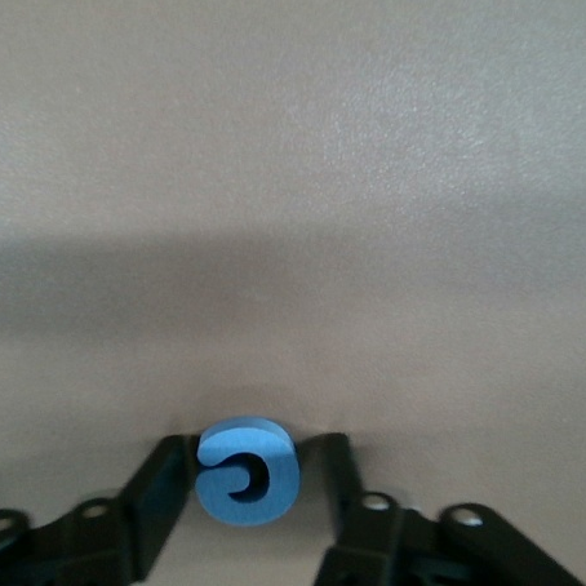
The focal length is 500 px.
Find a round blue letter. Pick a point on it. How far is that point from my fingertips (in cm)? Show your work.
Where the fingertips would meet: at (252, 460), depth ~ 16.4 cm
Round blue letter: at (244, 474), depth ~ 14.8 cm
Ahead = object depth - fingertip depth = 14.8 - 16.4 = -1.6 cm
Right of the fingertips ~ -0.1 cm
Down from the fingertips ~ -0.2 cm
Straight-line distance = sqrt(ahead**2 + right**2 + down**2) = sqrt((-1.6)**2 + (-0.1)**2 + (-0.2)**2) = 1.6 cm
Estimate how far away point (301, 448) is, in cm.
15.4
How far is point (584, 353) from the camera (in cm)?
15.1
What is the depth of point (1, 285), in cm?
14.6
